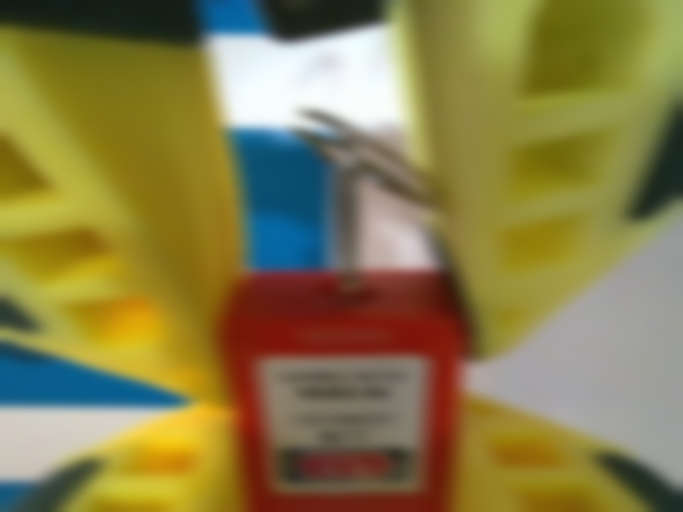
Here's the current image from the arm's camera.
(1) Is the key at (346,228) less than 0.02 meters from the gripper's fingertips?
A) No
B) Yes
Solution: A
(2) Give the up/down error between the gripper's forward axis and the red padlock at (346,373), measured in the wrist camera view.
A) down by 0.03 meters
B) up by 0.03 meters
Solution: B
